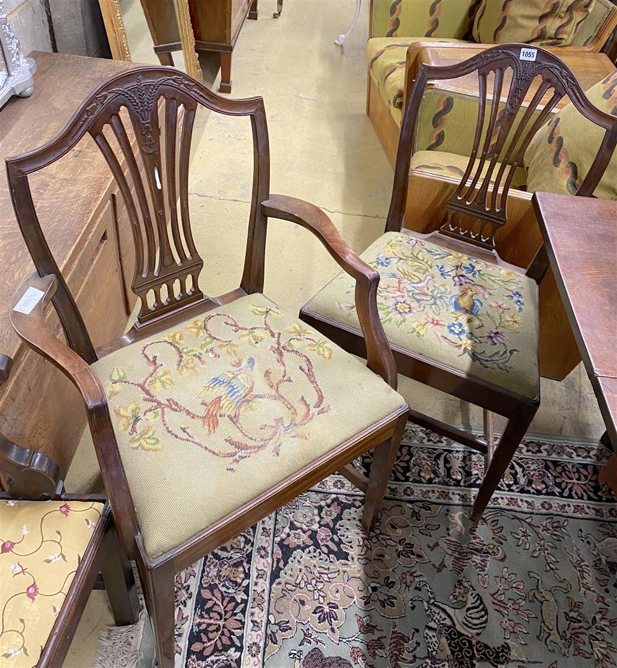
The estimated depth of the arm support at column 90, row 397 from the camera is 1.18 m.
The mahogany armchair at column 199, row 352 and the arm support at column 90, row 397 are 0.33 m apart.
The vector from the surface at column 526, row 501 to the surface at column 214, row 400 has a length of 0.77 m.
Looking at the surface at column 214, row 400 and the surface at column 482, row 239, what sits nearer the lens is the surface at column 214, row 400.
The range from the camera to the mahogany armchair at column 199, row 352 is 1.48 m.
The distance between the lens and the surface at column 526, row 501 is 1.80 m.
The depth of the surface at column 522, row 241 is 1.85 m.
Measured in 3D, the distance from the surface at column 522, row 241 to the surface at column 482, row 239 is 0.09 m.
